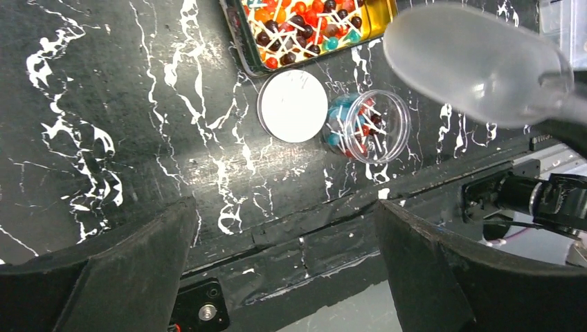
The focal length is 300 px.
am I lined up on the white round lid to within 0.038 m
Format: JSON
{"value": false}
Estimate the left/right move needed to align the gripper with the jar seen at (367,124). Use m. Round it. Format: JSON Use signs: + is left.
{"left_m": -0.10}
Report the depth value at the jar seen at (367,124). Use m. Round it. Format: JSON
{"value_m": 0.38}
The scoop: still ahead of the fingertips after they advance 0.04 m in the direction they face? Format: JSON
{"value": true}
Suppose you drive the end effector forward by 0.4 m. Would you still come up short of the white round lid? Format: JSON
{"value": false}
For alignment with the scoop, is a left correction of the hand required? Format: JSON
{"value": false}
